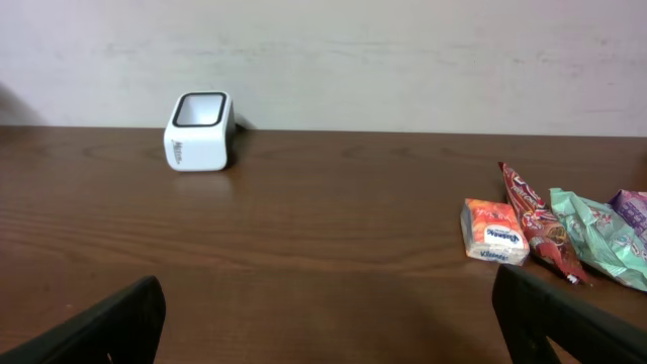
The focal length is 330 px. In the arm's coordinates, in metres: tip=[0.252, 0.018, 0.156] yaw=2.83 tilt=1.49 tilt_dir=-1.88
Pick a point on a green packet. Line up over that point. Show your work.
Green packet: at (610, 248)
Going straight down, the gripper lands: below the image
Offset right in the image ≈ 0.254 m
Offset up in the image ≈ 0.161 m
Image right, in the arm's axes = (cos(yaw), sin(yaw)) = (cos(2.83), sin(2.83)) = (-0.952, 0.307)
Image up, in the arm's axes = (-sin(yaw), cos(yaw)) = (-0.307, -0.952)
Move = offset right · image right + offset up · image up = 0.254 · (-0.952, 0.307) + 0.161 · (-0.307, -0.952) = (-0.291, -0.075) m
Goal = tip + move = (0.252, 0.018) + (-0.291, -0.075) = (-0.039, -0.057) m
Distance to move = √((-0.291)² + (-0.075)²) = 0.301 m
Lined up already (within 0.02 m)? 0.301 ≥ 0.02, so no
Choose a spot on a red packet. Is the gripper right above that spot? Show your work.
Red packet: at (544, 232)
Going straight down, the gripper lands: below the image
Offset right in the image ≈ 0.228 m
Offset up in the image ≈ 0.206 m
Image right, in the arm's axes = (cos(yaw), sin(yaw)) = (cos(2.83), sin(2.83)) = (-0.952, 0.307)
Image up, in the arm's axes = (-sin(yaw), cos(yaw)) = (-0.307, -0.952)
Move = offset right · image right + offset up · image up = 0.228 · (-0.952, 0.307) + 0.206 · (-0.307, -0.952) = (-0.280, -0.126) m
Goal = tip + move = (0.252, 0.018) + (-0.280, -0.126) = (-0.028, -0.108) m
Distance to move = √((-0.280)² + (-0.126)²) = 0.307 m
Lined up (within 0.02 m)? 0.307 ≥ 0.02, so no
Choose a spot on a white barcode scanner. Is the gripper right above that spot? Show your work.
White barcode scanner: at (200, 127)
Going straight down, the gripper lands: below the image
Offset right in the image ≈ -0.177 m
Offset up in the image ≈ 0.377 m
Image right, in the arm's axes = (cos(yaw), sin(yaw)) = (cos(2.83), sin(2.83)) = (-0.952, 0.307)
Image up, in the arm's axes = (-sin(yaw), cos(yaw)) = (-0.307, -0.952)
Move = offset right · image right + offset up · image up = -0.177 · (-0.952, 0.307) + 0.377 · (-0.307, -0.952) = (0.053, -0.413) m
Goal = tip + move = (0.252, 0.018) + (0.053, -0.413) = (0.305, -0.395) m
Distance to move = √(0.053² + (-0.413)²) = 0.416 m
Lined up (within 0.02 m)? 0.416 ≥ 0.02, so no
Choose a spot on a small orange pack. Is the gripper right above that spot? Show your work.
Small orange pack: at (492, 234)
Going straight down, the gripper lands: below the image
Offset right in the image ≈ 0.168 m
Offset up in the image ≈ 0.194 m
Image right, in the arm's axes = (cos(yaw), sin(yaw)) = (cos(2.83), sin(2.83)) = (-0.952, 0.307)
Image up, in the arm's axes = (-sin(yaw), cos(yaw)) = (-0.307, -0.952)
Move = offset right · image right + offset up · image up = 0.168 · (-0.952, 0.307) + 0.194 · (-0.307, -0.952) = (-0.219, -0.133) m
Goal = tip + move = (0.252, 0.018) + (-0.219, -0.133) = (0.033, -0.115) m
Distance to move = √((-0.219)² + (-0.133)²) = 0.256 m
Lined up (within 0.02 m)? 0.256 ≥ 0.02, so no
